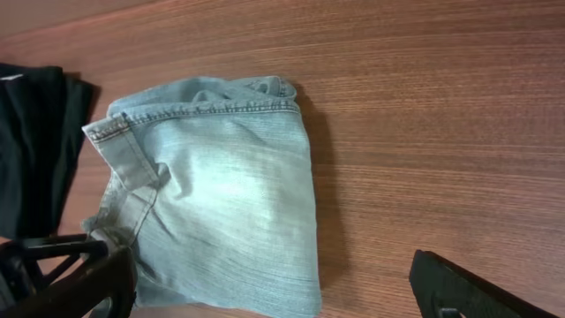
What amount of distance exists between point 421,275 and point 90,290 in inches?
3.71

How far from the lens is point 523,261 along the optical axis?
228 millimetres

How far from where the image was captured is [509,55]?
9.88 inches

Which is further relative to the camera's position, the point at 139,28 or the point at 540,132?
the point at 139,28

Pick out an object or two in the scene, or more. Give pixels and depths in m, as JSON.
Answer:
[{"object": "black garment", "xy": [31, 150], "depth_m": 0.397}, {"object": "shorts", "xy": [222, 212], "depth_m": 0.289}]

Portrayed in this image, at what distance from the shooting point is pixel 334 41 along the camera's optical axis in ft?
1.01

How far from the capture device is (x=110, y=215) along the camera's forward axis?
0.33m

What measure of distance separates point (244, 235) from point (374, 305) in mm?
136

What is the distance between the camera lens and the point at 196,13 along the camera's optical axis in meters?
0.38

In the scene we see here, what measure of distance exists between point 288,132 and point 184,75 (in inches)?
7.08

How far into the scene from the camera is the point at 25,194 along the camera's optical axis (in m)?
0.39

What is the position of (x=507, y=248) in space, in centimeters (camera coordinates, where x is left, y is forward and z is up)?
(-18.7, 23.3, -7.4)

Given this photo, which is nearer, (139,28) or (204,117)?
(204,117)

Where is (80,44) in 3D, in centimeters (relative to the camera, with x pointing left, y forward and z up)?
(31.7, 45.2, 18.1)

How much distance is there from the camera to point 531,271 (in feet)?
0.74

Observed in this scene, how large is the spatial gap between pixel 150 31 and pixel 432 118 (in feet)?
1.25

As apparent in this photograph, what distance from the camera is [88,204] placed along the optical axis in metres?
0.40

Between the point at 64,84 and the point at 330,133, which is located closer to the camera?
the point at 330,133
